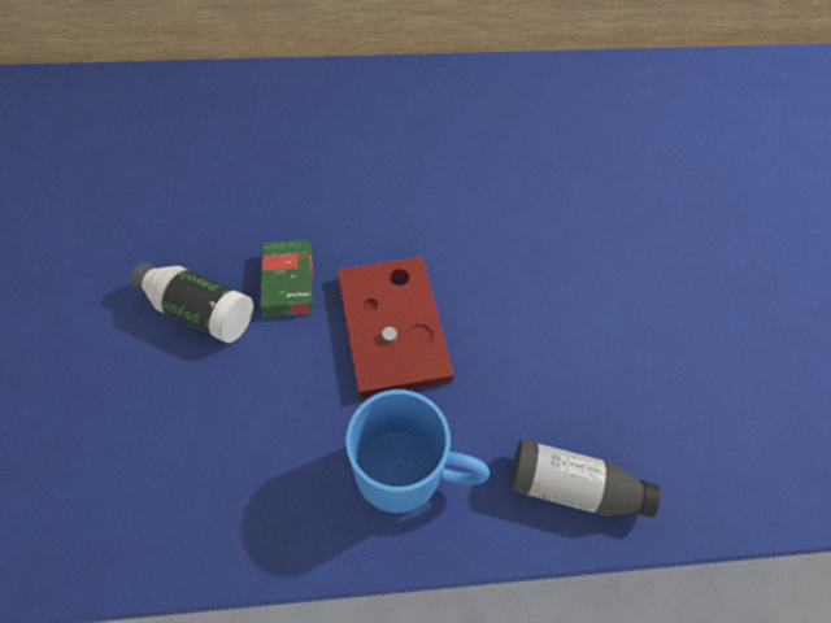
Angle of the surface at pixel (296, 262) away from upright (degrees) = 90
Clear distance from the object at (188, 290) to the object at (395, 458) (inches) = 6.9
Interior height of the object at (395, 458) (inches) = 3.5
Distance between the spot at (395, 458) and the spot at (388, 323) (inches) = 5.5
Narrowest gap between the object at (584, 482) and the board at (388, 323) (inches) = 3.6
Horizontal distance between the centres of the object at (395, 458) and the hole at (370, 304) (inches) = 6.8
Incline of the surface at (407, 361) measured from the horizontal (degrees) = 0
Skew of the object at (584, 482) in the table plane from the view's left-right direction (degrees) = 15
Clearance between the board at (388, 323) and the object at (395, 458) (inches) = 1.4
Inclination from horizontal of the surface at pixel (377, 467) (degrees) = 0
